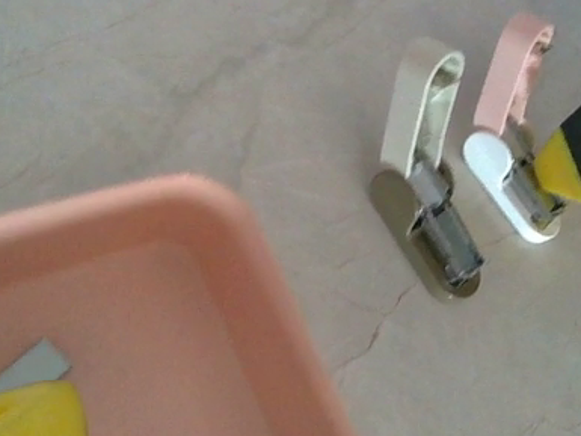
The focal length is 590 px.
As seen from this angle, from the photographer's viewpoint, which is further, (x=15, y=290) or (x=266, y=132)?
(x=266, y=132)

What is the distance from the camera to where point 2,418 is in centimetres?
8.1

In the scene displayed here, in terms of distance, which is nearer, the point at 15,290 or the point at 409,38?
the point at 15,290

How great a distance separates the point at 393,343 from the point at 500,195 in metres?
0.097

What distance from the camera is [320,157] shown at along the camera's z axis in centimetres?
25.8

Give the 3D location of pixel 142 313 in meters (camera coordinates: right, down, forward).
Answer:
(-0.049, 0.032, 0.205)

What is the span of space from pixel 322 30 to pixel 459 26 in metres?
0.094

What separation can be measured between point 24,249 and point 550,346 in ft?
0.739

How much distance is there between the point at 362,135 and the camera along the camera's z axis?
27.2cm

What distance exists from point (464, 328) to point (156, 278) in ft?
0.436

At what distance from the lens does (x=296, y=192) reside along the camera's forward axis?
0.811 ft

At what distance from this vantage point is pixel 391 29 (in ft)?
1.002

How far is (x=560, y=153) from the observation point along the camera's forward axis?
0.253 metres

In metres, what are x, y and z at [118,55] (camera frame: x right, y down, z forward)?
(-0.068, -0.065, 0.237)

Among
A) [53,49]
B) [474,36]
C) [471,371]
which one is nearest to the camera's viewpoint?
[53,49]

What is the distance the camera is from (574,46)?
1.211 ft

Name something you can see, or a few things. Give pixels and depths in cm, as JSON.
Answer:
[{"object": "pink stapler", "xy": [507, 89], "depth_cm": 25.6}, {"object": "staples", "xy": [35, 365], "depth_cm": 18.3}, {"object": "taupe stapler", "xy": [426, 219], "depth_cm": 24.6}]

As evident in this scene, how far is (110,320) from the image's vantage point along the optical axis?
20.0 centimetres
